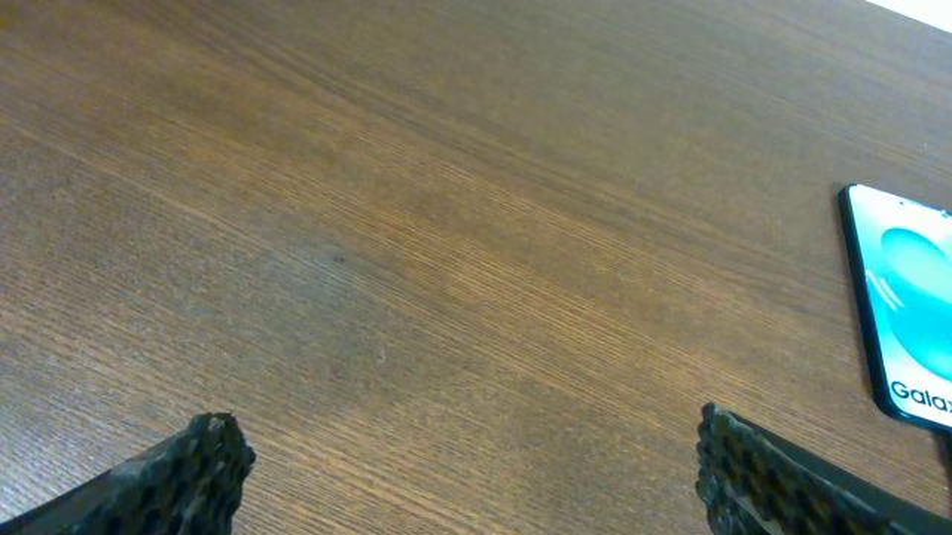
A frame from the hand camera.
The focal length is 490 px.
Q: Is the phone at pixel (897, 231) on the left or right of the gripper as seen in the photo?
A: right
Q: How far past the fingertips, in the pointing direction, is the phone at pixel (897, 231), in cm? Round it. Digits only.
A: 20
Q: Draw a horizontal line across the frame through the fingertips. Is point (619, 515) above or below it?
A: below
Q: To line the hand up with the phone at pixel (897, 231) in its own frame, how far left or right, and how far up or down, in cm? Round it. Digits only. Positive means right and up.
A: [26, -4]
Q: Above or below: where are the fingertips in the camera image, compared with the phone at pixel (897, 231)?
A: below
